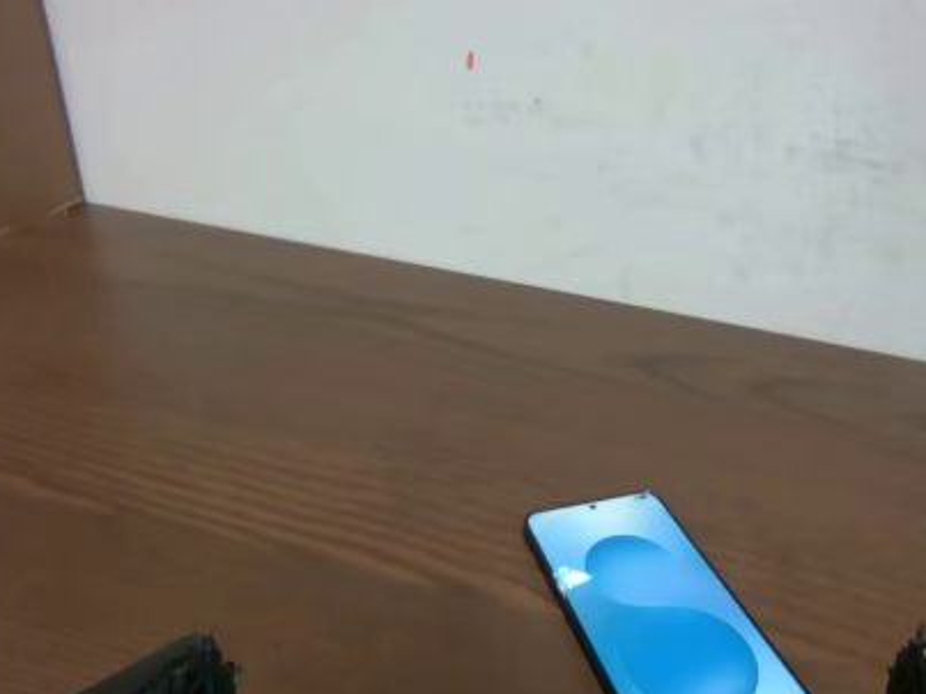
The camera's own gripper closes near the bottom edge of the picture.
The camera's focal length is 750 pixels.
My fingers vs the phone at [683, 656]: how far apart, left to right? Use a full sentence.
In the left-right direction, the phone at [683, 656] is displaced from the claw by 48 mm right.

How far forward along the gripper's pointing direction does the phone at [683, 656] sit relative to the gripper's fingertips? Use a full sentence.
Looking down the gripper's axis, the fingertips are behind the phone at [683, 656] by 157 mm.

